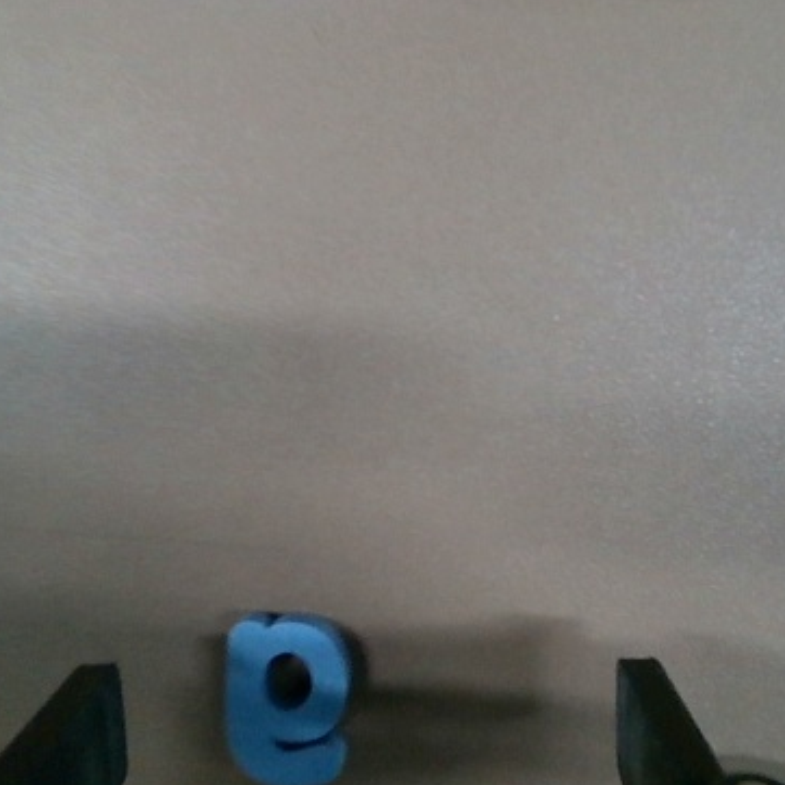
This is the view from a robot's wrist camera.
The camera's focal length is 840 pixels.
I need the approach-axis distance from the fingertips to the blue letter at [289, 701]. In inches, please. 0.2 in
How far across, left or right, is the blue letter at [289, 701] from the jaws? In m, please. 0.017 m to the left
